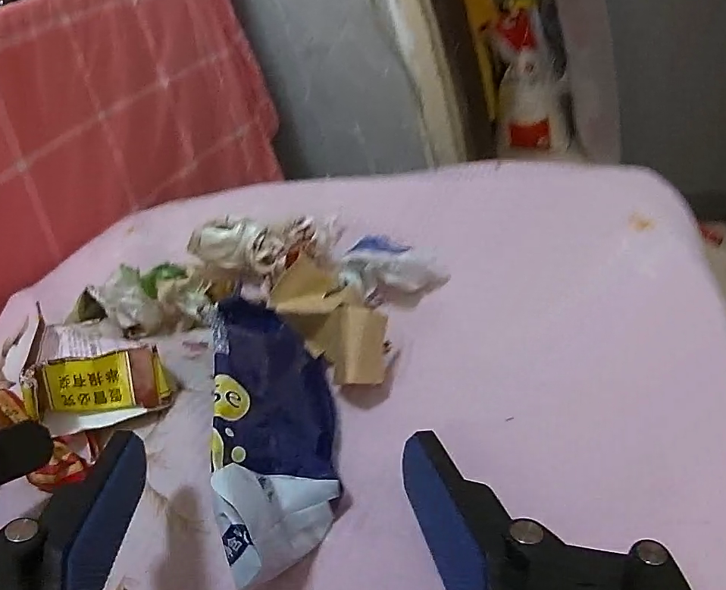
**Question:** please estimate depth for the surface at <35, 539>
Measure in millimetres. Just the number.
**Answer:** 58

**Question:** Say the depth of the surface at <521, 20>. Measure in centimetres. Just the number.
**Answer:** 124.9

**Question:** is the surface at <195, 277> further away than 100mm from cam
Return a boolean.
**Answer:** True

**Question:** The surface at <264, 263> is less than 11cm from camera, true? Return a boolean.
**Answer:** False

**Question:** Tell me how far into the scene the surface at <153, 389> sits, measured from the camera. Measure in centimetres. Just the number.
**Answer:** 15.1

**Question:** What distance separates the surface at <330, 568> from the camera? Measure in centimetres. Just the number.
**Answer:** 10.3

